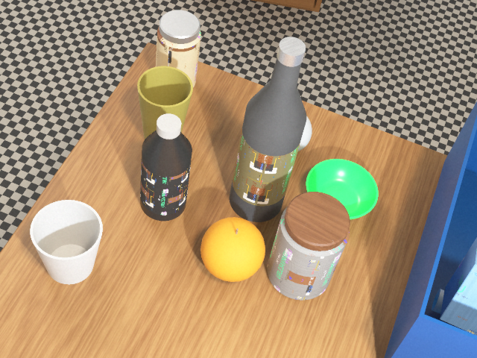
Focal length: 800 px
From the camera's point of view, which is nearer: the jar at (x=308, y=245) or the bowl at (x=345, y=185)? the jar
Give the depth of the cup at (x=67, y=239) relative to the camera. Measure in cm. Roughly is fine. 104 centimetres
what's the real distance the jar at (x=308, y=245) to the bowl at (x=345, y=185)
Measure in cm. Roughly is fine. 24 centimetres
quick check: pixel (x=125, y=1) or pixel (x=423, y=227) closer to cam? pixel (x=423, y=227)
